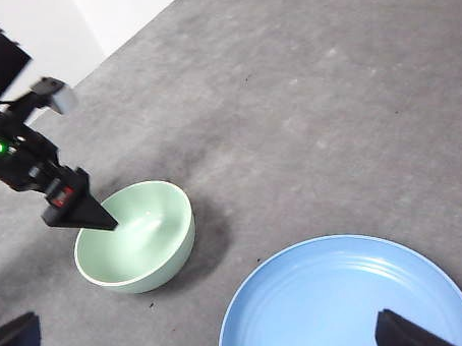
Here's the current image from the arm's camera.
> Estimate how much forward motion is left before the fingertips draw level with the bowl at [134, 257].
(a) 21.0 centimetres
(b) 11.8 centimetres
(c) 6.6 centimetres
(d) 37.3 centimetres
d
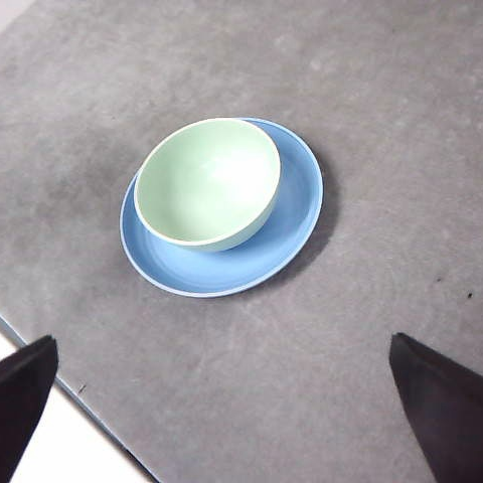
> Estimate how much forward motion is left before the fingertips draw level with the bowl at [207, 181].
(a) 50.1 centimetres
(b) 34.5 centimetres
b
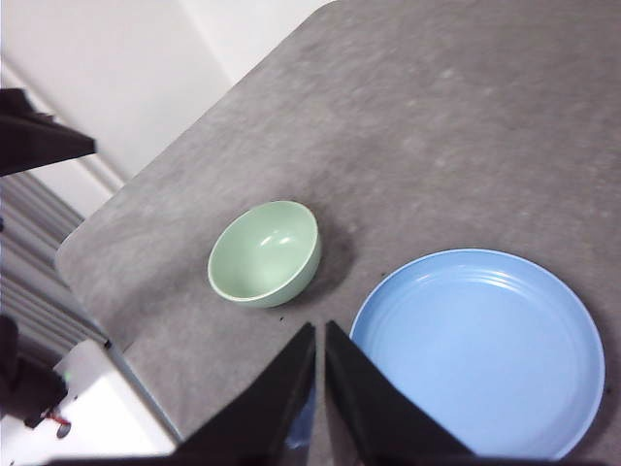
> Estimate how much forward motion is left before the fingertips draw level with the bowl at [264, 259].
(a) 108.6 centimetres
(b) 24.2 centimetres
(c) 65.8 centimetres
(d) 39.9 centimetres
d
